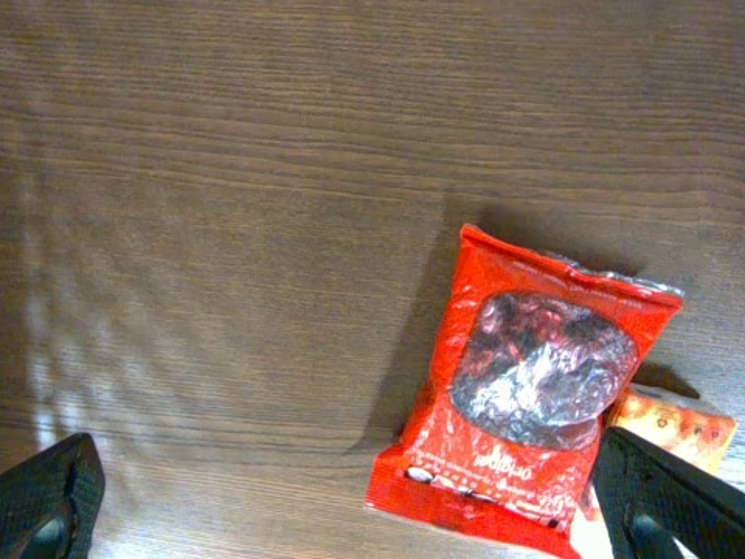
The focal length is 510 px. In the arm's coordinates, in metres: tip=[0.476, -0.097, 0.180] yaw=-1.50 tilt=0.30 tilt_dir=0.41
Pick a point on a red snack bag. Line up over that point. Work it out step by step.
Red snack bag: at (553, 326)
Where the gripper would land: (386, 282)
Offset right in the image ≈ 0.083 m
Offset up in the image ≈ -0.014 m
Image right, in the arm's axes = (cos(yaw), sin(yaw)) = (cos(-1.50), sin(-1.50)) = (0.071, -0.997)
Image up, in the arm's axes = (-sin(yaw), cos(yaw)) = (0.997, 0.071)
Move = offset right × image right + offset up × image up = 0.083 × (0.071, -0.997) + (-0.014) × (0.997, 0.071) = (-0.008, -0.084) m
New position = tip + move = (0.476, -0.097) + (-0.008, -0.084) = (0.468, -0.181) m
Length of the move = √((-0.008)² + (-0.084)²) = 0.084 m
Lined up before the move (within 0.02 m)? 0.084 ≥ 0.02, so no
